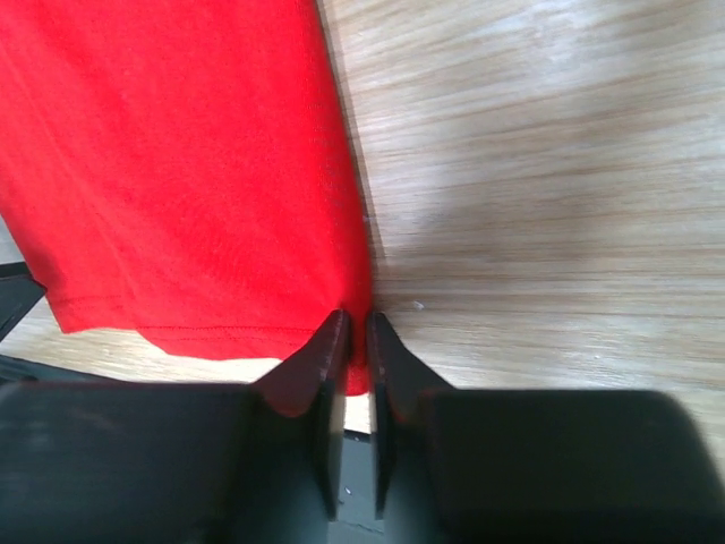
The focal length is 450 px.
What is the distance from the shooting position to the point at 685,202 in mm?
92

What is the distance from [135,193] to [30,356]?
10.73 inches

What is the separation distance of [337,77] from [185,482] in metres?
0.109

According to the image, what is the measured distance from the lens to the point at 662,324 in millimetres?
106

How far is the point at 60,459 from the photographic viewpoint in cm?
3.1

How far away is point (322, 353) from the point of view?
4.24 inches

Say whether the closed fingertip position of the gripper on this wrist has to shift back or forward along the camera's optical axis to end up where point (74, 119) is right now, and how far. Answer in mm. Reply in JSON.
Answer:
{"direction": "forward", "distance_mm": 22}

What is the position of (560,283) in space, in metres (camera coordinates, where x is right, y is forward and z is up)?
(0.051, 0.114, -0.003)

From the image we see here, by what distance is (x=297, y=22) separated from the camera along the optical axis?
112 millimetres

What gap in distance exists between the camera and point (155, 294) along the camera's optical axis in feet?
0.652

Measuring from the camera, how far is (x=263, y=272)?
0.161 metres

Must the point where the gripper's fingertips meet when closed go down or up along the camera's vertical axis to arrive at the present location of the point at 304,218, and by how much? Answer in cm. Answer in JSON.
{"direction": "up", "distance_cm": 3.5}

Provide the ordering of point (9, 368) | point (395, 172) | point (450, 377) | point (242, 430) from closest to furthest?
point (242, 430), point (395, 172), point (450, 377), point (9, 368)

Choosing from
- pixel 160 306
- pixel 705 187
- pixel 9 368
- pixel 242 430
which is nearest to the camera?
pixel 242 430

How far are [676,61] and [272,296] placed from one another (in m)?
0.133

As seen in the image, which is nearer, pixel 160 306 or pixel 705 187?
pixel 705 187

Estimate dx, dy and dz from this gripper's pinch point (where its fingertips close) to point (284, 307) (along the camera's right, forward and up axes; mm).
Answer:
(-27, 15, 5)

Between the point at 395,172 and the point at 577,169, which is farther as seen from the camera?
the point at 395,172

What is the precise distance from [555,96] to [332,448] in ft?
0.290

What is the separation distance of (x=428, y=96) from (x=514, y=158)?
2.6cm

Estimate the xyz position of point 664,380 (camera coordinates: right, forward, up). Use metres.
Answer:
(0.077, 0.112, -0.028)

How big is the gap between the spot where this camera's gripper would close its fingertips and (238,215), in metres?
0.055

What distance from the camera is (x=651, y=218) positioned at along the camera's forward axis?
97 mm

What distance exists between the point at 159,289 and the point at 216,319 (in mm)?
32

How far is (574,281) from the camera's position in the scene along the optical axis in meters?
0.112

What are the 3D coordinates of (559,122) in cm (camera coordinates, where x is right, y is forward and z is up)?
(4.3, 9.7, 3.3)

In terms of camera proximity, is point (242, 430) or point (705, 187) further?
point (705, 187)
